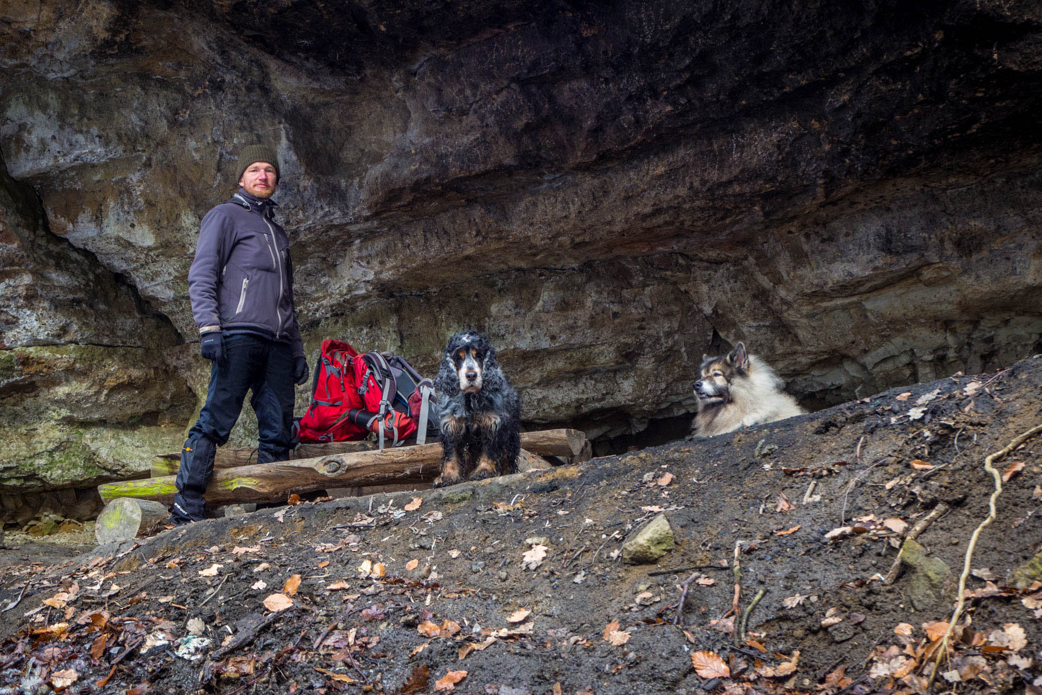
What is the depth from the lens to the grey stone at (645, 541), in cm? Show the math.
Edge pixels: (623, 561), (670, 526)
Physical size across the line of sight ≈ 30.7 cm
Apparent size = √((670 − 623)² + (561 − 526)²) = 59 px
Focal length ≈ 700 px
Depth = focal length × physical size / apparent size = 700 × 30.7 / 59 = 364.2 cm
